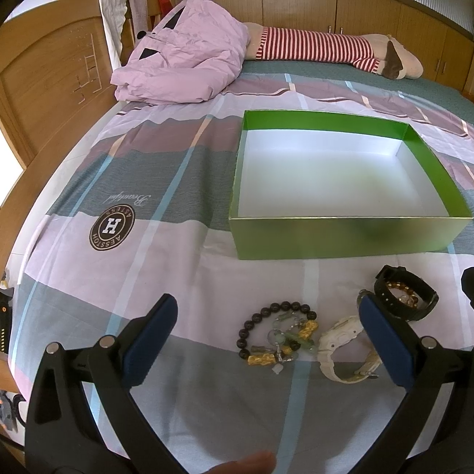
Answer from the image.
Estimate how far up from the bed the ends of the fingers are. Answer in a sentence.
The fingertips are 8.5 cm off the bed.
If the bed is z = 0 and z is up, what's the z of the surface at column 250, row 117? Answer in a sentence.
The surface at column 250, row 117 is 5.9 cm above the bed.
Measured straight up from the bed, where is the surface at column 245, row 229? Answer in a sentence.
Measured up from the bed, the surface at column 245, row 229 is at 5.7 cm.
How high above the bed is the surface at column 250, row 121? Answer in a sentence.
Relative to the bed, the height of the surface at column 250, row 121 is 5.1 cm.
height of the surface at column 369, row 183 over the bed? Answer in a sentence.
The surface at column 369, row 183 is 0.0 cm above the bed.
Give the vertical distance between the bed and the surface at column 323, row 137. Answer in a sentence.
Relative to the bed, the height of the surface at column 323, row 137 is 2.5 cm.
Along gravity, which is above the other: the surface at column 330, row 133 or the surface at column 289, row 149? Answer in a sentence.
Of the surface at column 330, row 133 and the surface at column 289, row 149, the surface at column 330, row 133 is higher.
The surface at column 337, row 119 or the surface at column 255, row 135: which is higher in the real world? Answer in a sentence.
The one that's higher is the surface at column 337, row 119.
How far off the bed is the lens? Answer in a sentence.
The lens's height over the bed is 21.2 cm.
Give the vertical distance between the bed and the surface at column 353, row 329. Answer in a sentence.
The surface at column 353, row 329 is 3.7 cm above the bed.
